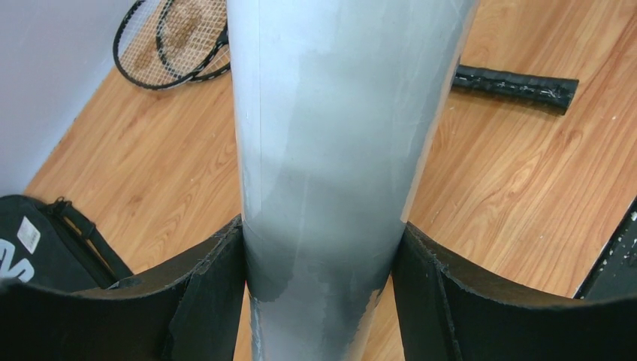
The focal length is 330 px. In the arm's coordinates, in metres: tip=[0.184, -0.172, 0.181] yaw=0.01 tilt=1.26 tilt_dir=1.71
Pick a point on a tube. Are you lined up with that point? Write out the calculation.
Tube: pixel (345, 63)
Going straight down, the gripper lands at: (321, 221)
Offset right in the picture ≈ 0.040 m
Offset up in the picture ≈ 0.011 m
Picture right, in the arm's axes = (cos(yaw), sin(yaw)) = (cos(0.01), sin(0.01)) = (1.000, 0.010)
Picture up, in the arm's axes = (-sin(yaw), cos(yaw)) = (-0.010, 1.000)
Move = offset right × picture right + offset up × picture up = 0.040 × (1.000, 0.010) + 0.011 × (-0.010, 1.000) = (0.040, 0.011) m
Goal = tip + move = (0.184, -0.172) + (0.040, 0.011) = (0.224, -0.161) m
Length of the move = √(0.040² + 0.011²) = 0.041 m
Lined up (within 0.02 m)? 0.041 ≥ 0.02, so no
